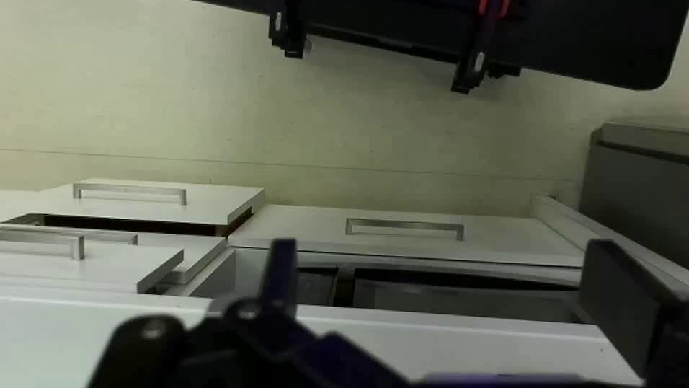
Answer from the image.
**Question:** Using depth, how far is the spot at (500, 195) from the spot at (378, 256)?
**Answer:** 0.638 m

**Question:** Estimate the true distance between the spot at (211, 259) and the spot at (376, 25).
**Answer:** 0.537 m

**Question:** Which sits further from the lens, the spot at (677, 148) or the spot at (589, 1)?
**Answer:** The spot at (677, 148)

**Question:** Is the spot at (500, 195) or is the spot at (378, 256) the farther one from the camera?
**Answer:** The spot at (500, 195)

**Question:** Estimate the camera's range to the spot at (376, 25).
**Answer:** 0.624 m

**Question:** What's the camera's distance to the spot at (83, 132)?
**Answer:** 1.570 m

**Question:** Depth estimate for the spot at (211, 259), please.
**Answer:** 0.957 m

